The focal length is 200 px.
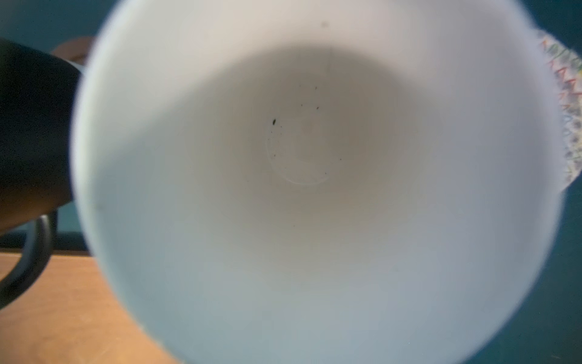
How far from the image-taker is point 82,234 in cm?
17.3

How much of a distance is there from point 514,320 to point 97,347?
0.36 metres

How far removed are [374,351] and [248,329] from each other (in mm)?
36

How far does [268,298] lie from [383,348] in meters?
0.03

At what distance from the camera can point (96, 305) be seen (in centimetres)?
18.4

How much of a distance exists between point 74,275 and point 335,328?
0.24m

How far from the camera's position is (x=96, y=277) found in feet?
0.58

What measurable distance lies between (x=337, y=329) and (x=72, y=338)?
281 mm

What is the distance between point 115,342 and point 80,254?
0.09 metres

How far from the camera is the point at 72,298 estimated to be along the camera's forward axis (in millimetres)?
184

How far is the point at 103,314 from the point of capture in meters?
0.18

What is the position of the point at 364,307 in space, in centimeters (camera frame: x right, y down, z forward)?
(2.0, 3.7, 5.7)

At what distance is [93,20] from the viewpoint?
0.456 feet

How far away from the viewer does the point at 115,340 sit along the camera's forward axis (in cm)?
19.0

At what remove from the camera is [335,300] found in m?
0.06

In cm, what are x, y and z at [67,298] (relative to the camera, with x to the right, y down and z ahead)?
(-20.4, 11.0, 18.5)

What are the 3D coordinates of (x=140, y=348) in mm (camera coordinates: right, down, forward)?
(-142, 157, 190)

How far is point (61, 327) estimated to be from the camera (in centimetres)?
19.2
